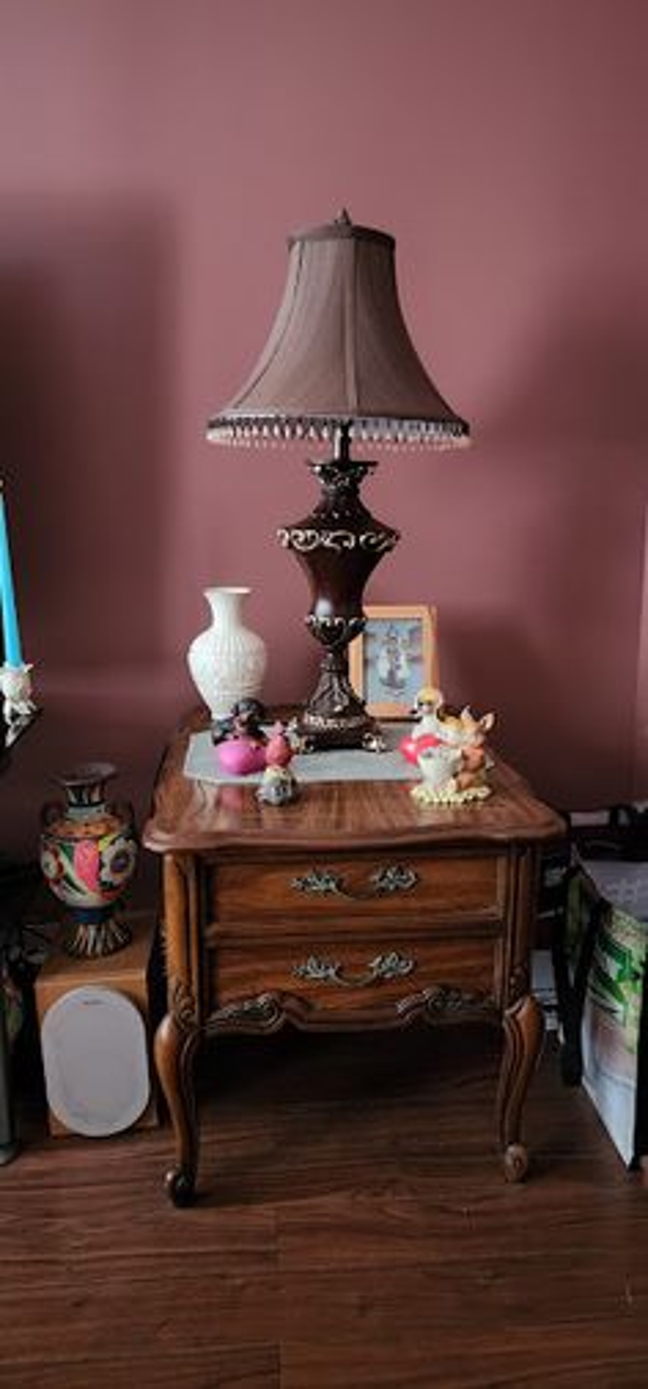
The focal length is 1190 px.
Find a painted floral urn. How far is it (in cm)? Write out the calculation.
Pixel: (89, 857)
Edge pixels: (83, 764), (97, 953)
Span in the image = sqrt((97 - 83)^2 + (953 - 764)^2) = 190 px
Physical span: about 31.6 cm
Depth = focal length * physical span / span in the image = 1190 * 31.6 / 190 = 197.9 cm
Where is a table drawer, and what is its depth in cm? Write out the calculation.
Pixel: (358, 888)
Edge pixels: (210, 890), (503, 882)
Span in the image = sqrt((503 - 210)^2 + (890 - 882)^2) = 293 px
Physical span: about 41.6 cm
Depth = focal length * physical span / span in the image = 1190 * 41.6 / 293 = 169.0 cm
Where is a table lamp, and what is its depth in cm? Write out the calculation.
Pixel: (339, 404)
Edge pixels: (333, 745), (344, 212)
Span in the image = sqrt((344 - 333)^2 + (745 - 212)^2) = 533 px
Physical span: about 79.0 cm
Depth = focal length * physical span / span in the image = 1190 * 79.0 / 533 = 176.4 cm
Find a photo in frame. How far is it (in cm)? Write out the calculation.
Pixel: (394, 660)
Edge pixels: (380, 717), (407, 608)
Span in the image = sqrt((407 - 380)^2 + (717 - 608)^2) = 112 px
Physical span: about 20.3 cm
Depth = focal length * physical span / span in the image = 1190 * 20.3 / 112 = 215.7 cm
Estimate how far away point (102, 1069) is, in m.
1.951
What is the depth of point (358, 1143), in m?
1.970
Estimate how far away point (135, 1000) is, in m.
1.951
